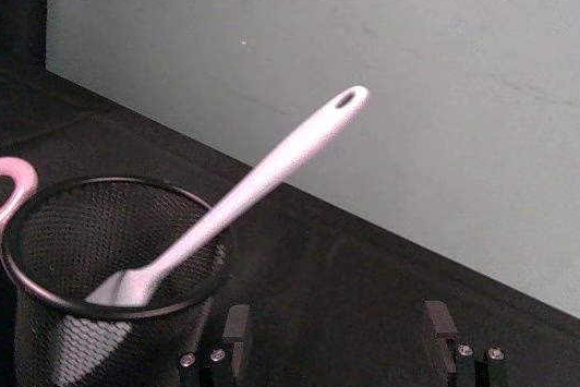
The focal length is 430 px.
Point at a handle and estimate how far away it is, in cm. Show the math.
Location: (326, 122)
Opposite edges: (154, 275), (366, 88)
Apparent size = √((366 - 154)² + (275 - 88)²) = 283 px
Actual size ≈ 13.1 cm
Depth = focal length · actual size / apparent size = 430 · 13.1 / 283 = 19.9 cm
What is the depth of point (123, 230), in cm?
22.5
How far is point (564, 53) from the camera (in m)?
0.595
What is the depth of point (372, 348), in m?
0.312
